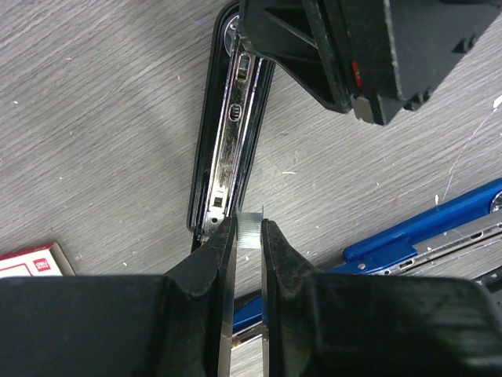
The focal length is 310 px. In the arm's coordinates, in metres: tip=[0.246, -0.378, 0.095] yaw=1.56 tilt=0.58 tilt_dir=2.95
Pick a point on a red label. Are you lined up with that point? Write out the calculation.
Red label: pixel (41, 263)
Where the gripper would land: (246, 224)
Gap right in the picture ≈ -0.139 m
Gap up in the picture ≈ -0.056 m
Picture right, in the arm's axes = (cos(yaw), sin(yaw)) = (cos(1.56), sin(1.56)) = (0.011, 1.000)
Picture up, in the arm's axes = (-sin(yaw), cos(yaw)) = (-1.000, 0.011)
Move = gap right · picture right + gap up · picture up = -0.139 · (0.011, 1.000) + (-0.056) · (-1.000, 0.011) = (0.054, -0.140) m
Goal = tip + move = (0.246, -0.378) + (0.054, -0.140) = (0.300, -0.518) m
Length of the move = √(0.054² + (-0.140)²) = 0.150 m
Lined up (within 0.02 m)? 0.150 ≥ 0.02, so no
